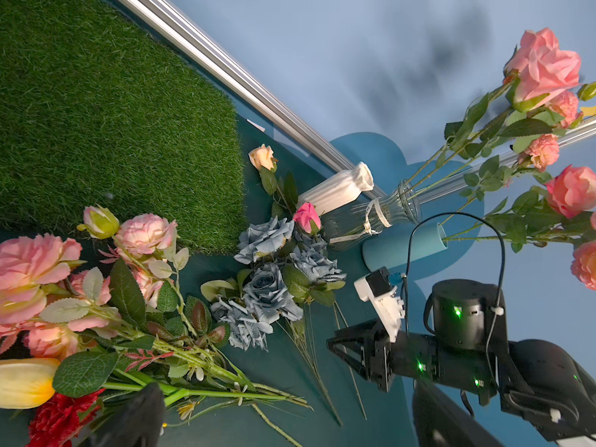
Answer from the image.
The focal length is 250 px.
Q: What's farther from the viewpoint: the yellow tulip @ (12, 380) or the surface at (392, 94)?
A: surface at (392, 94)
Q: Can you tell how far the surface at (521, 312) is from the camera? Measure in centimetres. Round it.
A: 65
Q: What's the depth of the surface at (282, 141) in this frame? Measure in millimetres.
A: 561
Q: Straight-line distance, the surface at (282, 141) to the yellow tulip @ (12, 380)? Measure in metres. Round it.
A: 0.51
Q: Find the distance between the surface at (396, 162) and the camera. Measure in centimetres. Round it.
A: 72
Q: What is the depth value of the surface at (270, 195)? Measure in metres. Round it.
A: 0.51
